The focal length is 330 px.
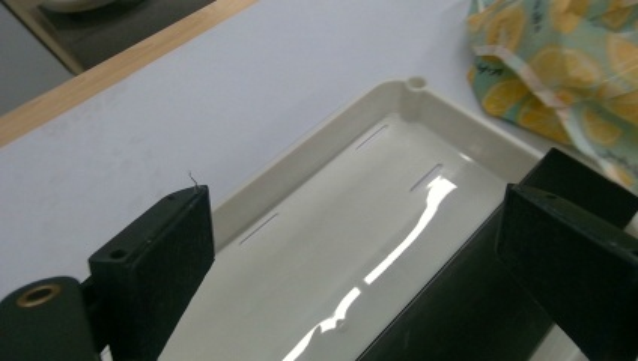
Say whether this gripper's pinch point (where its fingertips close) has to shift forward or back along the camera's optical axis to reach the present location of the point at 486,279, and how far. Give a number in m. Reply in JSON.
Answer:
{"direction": "forward", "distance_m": 0.035}

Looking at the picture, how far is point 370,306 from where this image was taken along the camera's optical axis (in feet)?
0.67

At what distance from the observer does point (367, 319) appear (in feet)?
0.66

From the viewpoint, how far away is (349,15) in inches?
14.11

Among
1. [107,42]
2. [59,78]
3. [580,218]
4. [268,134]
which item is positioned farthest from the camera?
[107,42]

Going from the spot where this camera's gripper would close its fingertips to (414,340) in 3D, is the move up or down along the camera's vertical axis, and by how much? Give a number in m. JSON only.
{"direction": "down", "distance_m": 0.062}

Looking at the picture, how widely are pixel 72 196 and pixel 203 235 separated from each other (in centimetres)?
25.8

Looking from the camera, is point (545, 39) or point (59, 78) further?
point (59, 78)

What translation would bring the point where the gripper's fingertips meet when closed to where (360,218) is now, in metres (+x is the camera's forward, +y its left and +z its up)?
(0.120, -0.020, -0.020)

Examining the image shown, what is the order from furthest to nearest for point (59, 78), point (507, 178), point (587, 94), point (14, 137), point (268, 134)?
point (59, 78) → point (14, 137) → point (268, 134) → point (507, 178) → point (587, 94)

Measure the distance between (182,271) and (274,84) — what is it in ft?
0.87

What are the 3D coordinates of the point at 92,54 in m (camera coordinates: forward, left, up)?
(1.423, 0.997, 0.554)

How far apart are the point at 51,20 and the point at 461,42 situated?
2005mm

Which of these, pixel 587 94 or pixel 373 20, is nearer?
pixel 587 94

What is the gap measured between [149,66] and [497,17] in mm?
335

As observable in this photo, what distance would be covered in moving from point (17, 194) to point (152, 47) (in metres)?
0.21

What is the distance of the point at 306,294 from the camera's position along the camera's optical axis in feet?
0.69

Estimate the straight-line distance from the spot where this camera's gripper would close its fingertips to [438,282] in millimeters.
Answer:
71

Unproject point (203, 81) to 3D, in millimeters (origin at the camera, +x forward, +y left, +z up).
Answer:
(329, 117, 100)

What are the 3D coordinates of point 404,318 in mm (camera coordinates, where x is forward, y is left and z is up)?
(145, -38, -61)

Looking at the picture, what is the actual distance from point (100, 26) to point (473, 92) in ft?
5.98

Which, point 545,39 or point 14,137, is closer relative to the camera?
point 545,39

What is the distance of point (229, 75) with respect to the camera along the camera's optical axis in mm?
329

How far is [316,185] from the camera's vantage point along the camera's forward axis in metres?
0.25

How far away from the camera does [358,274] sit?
21.5 centimetres

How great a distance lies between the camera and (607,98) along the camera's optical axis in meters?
0.20

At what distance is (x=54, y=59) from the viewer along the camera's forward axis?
106.2 cm
